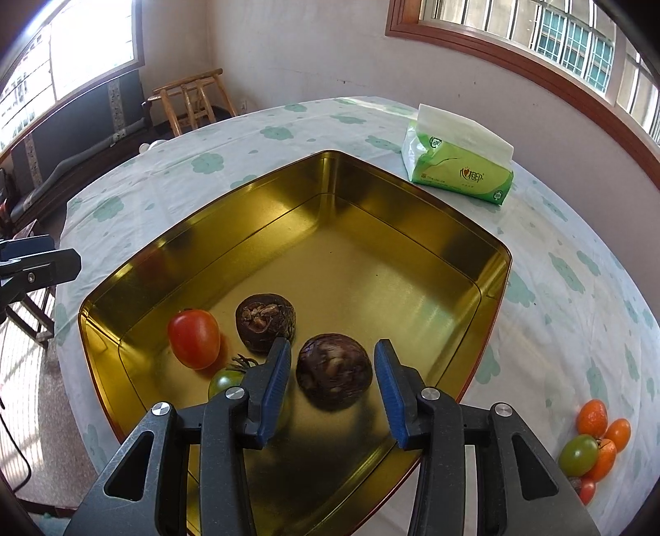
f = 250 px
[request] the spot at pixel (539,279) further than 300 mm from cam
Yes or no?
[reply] no
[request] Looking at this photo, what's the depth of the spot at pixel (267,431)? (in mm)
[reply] approx. 67 mm
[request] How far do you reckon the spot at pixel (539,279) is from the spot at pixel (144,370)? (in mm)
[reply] approx. 358 mm
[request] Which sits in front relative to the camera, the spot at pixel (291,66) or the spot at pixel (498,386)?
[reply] the spot at pixel (498,386)
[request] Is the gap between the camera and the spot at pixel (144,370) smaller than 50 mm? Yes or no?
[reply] no
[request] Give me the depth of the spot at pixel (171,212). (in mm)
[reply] approx. 218 mm
